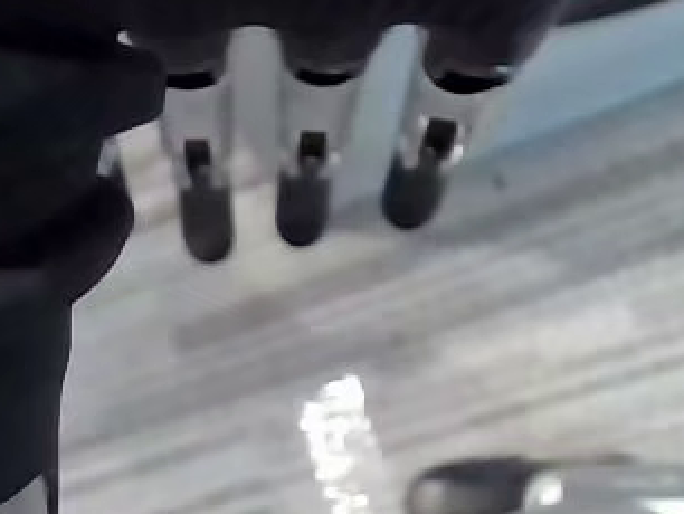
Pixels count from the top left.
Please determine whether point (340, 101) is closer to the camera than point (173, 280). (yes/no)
Yes.
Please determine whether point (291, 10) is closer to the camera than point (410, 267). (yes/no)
Yes.
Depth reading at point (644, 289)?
~22.0 in.
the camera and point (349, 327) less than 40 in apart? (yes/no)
Yes.
